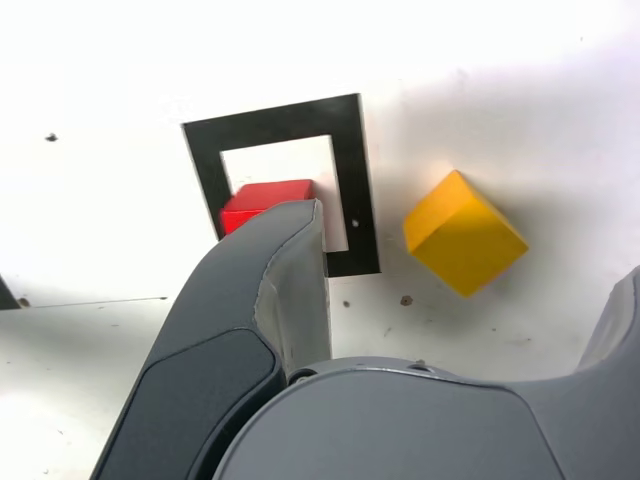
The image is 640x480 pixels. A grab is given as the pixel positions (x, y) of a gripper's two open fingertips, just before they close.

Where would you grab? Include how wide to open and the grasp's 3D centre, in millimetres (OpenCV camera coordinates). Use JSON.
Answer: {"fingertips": [[401, 266], [520, 174]], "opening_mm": 78, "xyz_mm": [75, -9, 210]}

